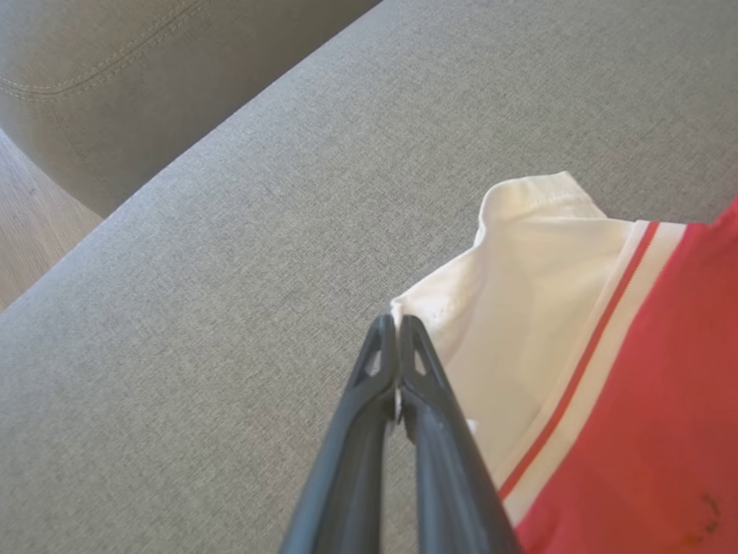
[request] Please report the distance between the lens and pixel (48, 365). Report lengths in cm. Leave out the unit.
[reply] 17.8
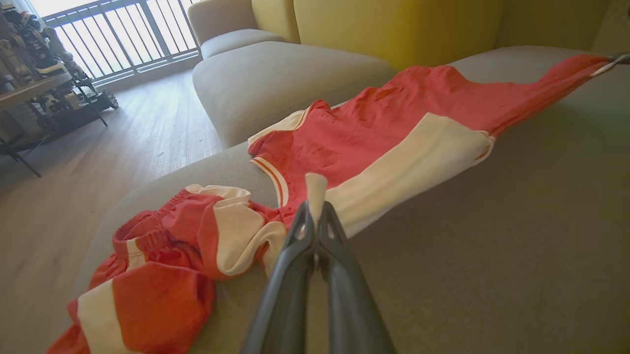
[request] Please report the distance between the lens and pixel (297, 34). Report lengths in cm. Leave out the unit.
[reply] 162.3
